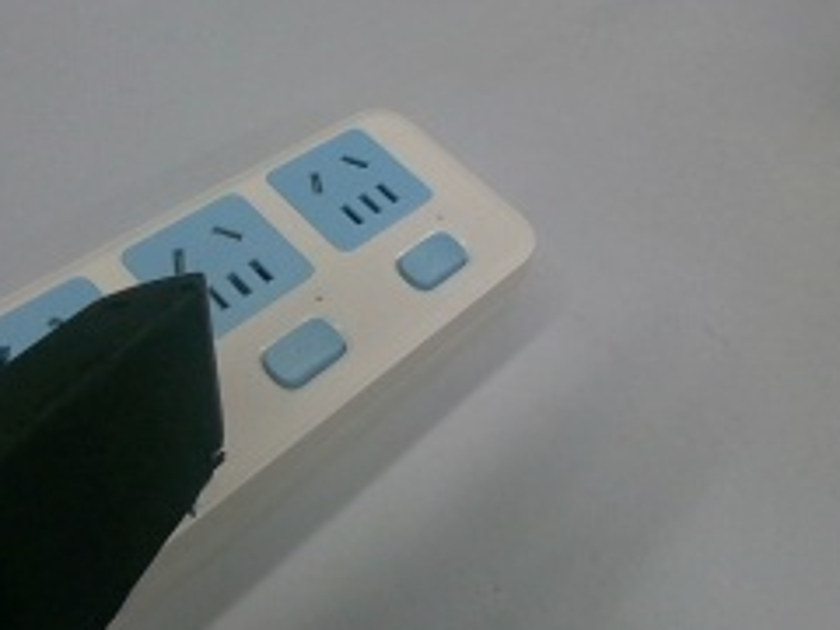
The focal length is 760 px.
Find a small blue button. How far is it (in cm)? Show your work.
Position in the image: (309, 348)
Endpoints: (271, 376), (335, 333)
Size in the image = sqrt((335 - 271)**2 + (376 - 333)**2) = 77 px
Real size ~ 1.8 cm
Distance from the camera = focal length * real size / size in the image = 760 * 1.8 / 77 = 17.8 cm
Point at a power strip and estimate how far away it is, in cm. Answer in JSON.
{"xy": [351, 243], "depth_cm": 20.1}
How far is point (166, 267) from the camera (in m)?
0.186
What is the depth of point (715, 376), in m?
0.236
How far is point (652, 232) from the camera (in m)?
0.266
